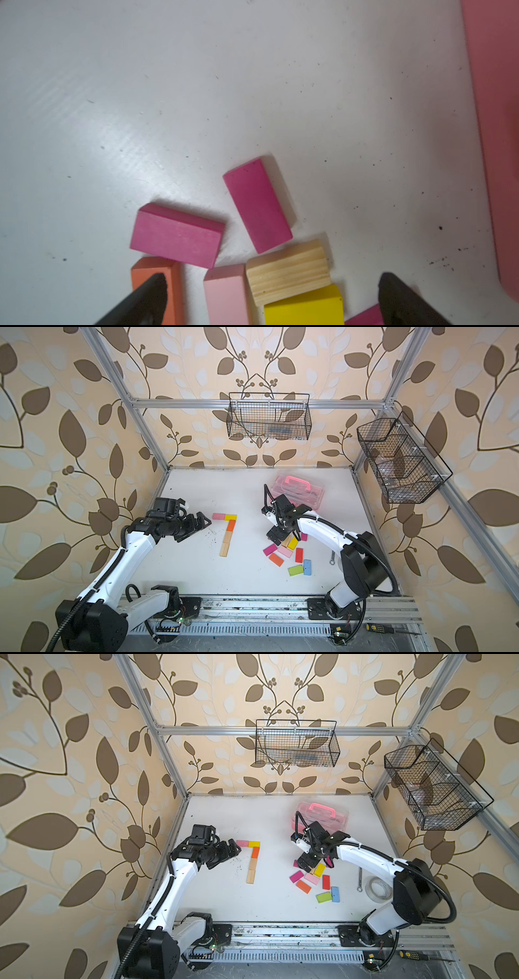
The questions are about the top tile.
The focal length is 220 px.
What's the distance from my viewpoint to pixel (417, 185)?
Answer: 6.8 inches from the camera.
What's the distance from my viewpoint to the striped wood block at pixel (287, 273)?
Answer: 6.4 inches from the camera.
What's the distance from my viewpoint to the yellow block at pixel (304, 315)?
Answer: 6.5 inches from the camera.
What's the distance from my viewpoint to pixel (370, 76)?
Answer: 6.4 inches from the camera.
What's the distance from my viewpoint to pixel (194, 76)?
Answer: 6.3 inches from the camera.
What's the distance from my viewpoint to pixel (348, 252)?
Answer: 6.9 inches from the camera.
